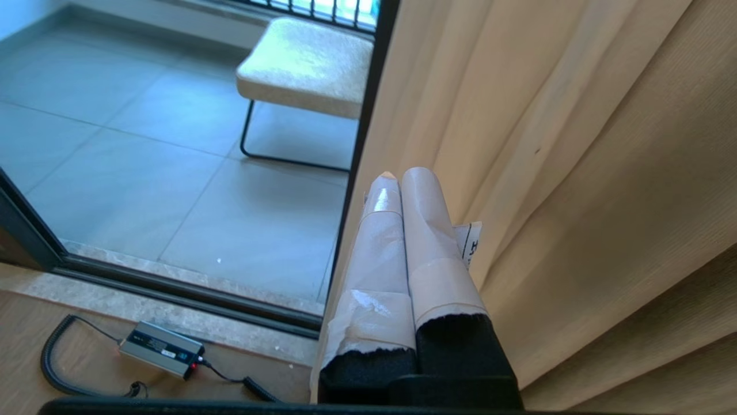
### Tell me the distance from the viewpoint to the spot at pixel (464, 80). [cm] A rough figure will do. Answer in a sentence.
It's roughly 29 centimeters from the lens.

### How far would I have to move to get from the curtains near (576, 173) to the spot at pixel (505, 172) in a straight line in cm? A rough figure will do. Tell me briefly.
approx 5 centimeters

### Tell me how far into the scene the spot at pixel (392, 138) sits, measured from the camera. [cm] A rough figure will do. Answer in a sentence.
It's 38 centimeters away.

### Work out how far the spot at pixel (514, 59) is from the spot at pixel (393, 152). [cm] A rough figure will do. Answer in a sentence.
The distance is about 15 centimeters.

### Is distance camera to the curtains near (576, 173) smaller than 10 centimeters?
No.

